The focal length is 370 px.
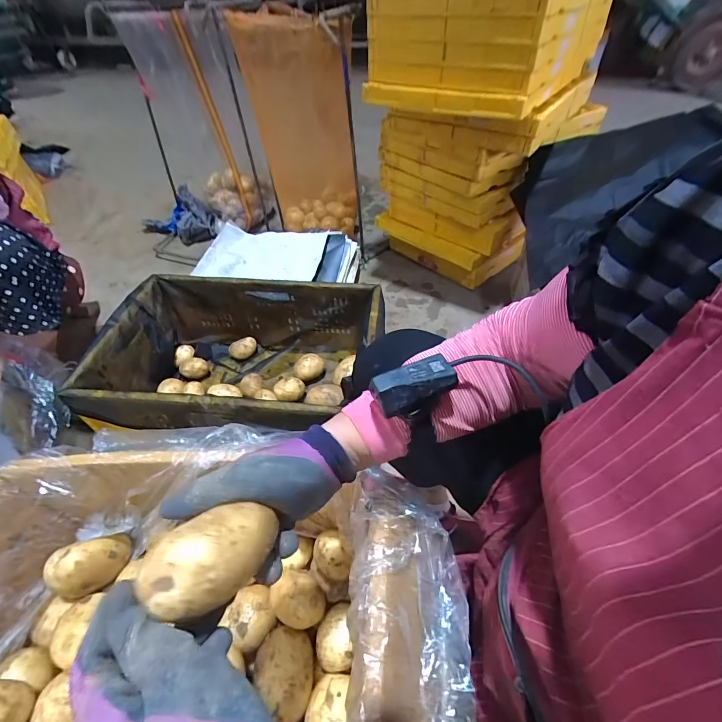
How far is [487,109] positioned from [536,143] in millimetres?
156

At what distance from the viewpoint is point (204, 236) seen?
1.524 metres

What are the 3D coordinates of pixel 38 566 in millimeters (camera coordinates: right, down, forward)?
(-425, 271, 485)

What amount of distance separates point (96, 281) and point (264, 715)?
1.535 metres

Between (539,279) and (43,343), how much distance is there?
3.738 feet

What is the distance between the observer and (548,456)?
0.258 metres

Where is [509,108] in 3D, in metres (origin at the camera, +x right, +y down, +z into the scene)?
(0.333, -0.565, 0.824)

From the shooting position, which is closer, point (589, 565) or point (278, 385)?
point (589, 565)

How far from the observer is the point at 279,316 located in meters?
1.021

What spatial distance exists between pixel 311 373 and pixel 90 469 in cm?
56.8

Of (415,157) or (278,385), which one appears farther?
(415,157)

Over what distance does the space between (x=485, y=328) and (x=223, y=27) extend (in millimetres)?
1286

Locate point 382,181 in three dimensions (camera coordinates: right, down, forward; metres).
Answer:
(0.072, -0.605, 1.242)

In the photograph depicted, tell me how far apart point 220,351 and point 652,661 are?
104.4 centimetres

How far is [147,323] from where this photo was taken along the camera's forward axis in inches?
36.19

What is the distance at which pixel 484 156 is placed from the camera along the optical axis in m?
0.935

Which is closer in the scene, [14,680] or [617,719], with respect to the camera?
[617,719]

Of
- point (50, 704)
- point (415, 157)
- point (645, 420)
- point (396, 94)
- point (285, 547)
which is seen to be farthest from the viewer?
point (415, 157)

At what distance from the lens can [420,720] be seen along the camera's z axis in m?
0.310

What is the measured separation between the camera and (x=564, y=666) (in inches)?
9.50

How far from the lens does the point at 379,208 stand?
1743 mm

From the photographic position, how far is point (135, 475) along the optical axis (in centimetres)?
45.7

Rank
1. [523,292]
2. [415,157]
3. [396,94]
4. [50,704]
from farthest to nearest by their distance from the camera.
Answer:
[523,292] > [415,157] > [396,94] > [50,704]
